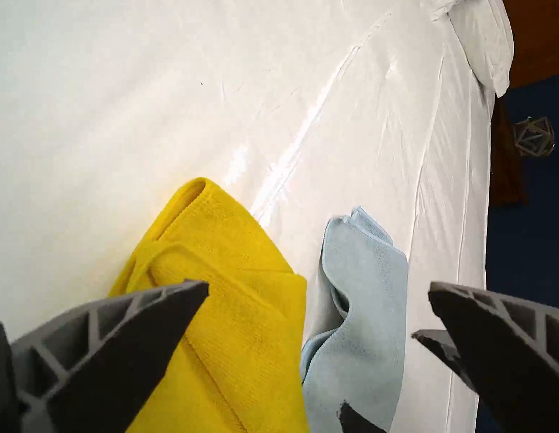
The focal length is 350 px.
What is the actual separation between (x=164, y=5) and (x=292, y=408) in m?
0.28

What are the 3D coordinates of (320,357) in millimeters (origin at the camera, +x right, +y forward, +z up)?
(32, 276, -113)

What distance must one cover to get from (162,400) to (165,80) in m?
0.18

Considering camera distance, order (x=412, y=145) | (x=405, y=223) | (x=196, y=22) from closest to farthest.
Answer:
1. (x=196, y=22)
2. (x=405, y=223)
3. (x=412, y=145)

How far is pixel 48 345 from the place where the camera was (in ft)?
0.20

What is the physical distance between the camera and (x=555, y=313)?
0.07m

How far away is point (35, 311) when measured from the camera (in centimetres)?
14.9

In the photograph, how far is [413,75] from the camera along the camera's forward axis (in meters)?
0.68

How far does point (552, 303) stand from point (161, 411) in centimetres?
170.9

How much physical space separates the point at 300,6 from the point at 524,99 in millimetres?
1953

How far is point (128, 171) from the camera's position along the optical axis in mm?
190

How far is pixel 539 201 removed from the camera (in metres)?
1.65

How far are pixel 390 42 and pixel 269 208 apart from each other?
1.702 feet

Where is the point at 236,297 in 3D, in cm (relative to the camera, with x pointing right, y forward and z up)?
(-2.5, 20.6, -4.8)

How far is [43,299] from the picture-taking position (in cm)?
15.3

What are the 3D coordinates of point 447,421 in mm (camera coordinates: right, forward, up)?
(249, 483, -314)

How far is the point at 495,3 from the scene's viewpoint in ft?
3.32

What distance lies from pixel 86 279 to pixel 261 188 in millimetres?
139

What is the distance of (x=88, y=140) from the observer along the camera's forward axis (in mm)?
175

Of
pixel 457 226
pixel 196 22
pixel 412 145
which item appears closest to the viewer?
pixel 196 22

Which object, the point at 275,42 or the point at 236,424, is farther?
the point at 275,42

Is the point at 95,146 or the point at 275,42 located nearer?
the point at 95,146

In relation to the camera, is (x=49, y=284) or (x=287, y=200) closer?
(x=49, y=284)
